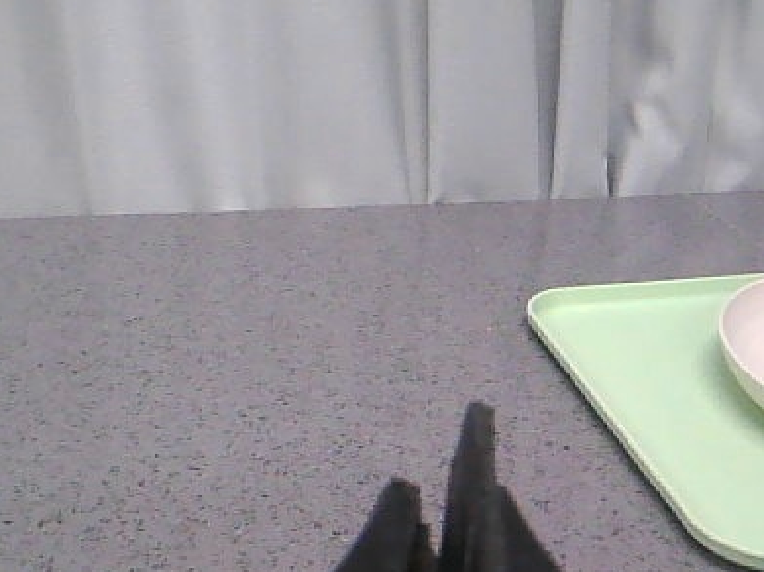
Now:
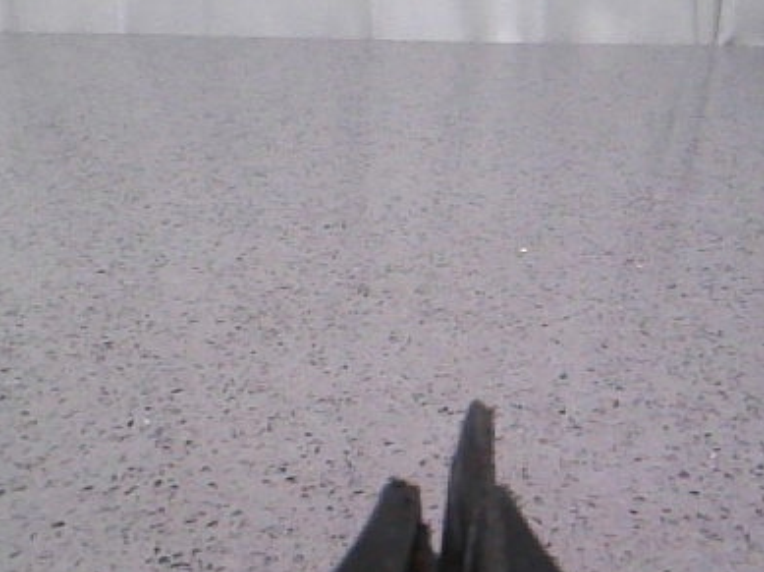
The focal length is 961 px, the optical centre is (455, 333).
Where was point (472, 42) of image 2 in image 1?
[195, 213]
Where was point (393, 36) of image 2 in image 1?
[114, 209]
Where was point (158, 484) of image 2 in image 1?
out of view
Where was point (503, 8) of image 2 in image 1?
[224, 179]
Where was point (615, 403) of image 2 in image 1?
out of view
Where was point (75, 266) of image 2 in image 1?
out of view
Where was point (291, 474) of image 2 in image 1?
out of view
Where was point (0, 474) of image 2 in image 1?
out of view
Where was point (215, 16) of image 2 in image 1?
out of view
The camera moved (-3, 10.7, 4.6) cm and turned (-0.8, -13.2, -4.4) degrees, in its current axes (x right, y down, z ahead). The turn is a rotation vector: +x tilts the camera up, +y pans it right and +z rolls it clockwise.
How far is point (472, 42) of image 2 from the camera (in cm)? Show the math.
In image 1: (195, 213)
Lens distortion: small
With the camera's turn undone = (195, 213) rotated by (0.8, 13.2, 4.4) degrees = (432, 193)
Shift in y = 193 − 42 = 151 px
Pixels from centre = 193 − 333 = -140 px
Depth = (focal length × move down − pixels from centre × move ahead) / shift = (961 × 10.7 − (-140) × 4.6) / 151 = (10282.7 − (-644)) / 151 = 10926.7 / 151 = 72.4 cm
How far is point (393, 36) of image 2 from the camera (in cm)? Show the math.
In image 1: (114, 209)
Lens distortion: small
With the camera's turn undone = (114, 209) rotated by (0.8, 13.2, 4.4) degrees = (358, 186)
Shift in y = 186 − 36 = 150 px
Pixels from centre = 186 − 333 = -147 px
Depth = (focal length × move down − pixels from centre × move ahead) / shift = (961 × 10.7 − (-147) × 4.6) / 150 = (10282.7 − (-676.2)) / 150 = 10958.9 / 150 = 73.1 cm
